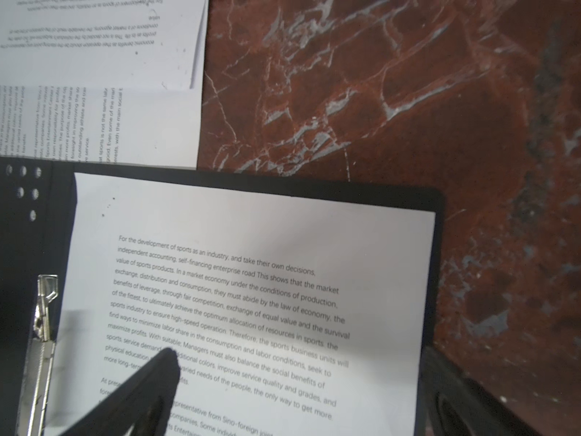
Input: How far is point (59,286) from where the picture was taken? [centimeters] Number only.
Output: 17.1
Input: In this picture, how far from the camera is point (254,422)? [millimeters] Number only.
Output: 130
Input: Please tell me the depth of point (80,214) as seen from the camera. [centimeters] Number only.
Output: 16.9
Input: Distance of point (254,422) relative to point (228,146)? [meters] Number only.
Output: 0.143
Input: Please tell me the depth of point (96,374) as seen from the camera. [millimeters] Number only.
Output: 157
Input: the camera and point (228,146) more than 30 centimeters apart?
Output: no
